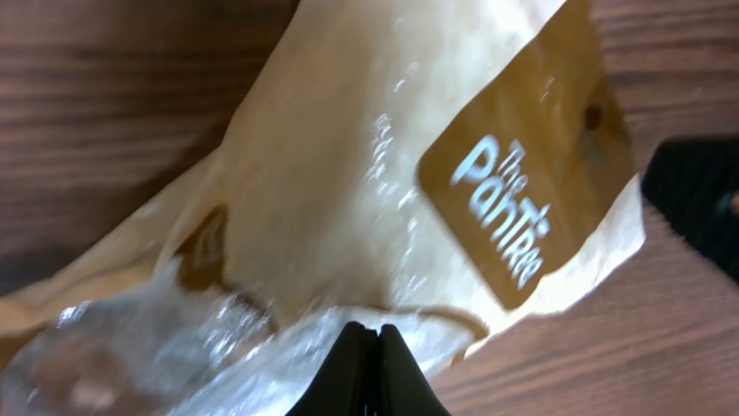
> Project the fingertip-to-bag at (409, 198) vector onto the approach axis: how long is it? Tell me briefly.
Approx. 3.7 cm.
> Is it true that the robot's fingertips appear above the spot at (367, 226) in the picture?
No.
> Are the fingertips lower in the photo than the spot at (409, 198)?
Yes.
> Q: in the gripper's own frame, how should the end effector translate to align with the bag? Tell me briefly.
Move 1.3 cm right and 2.3 cm up.
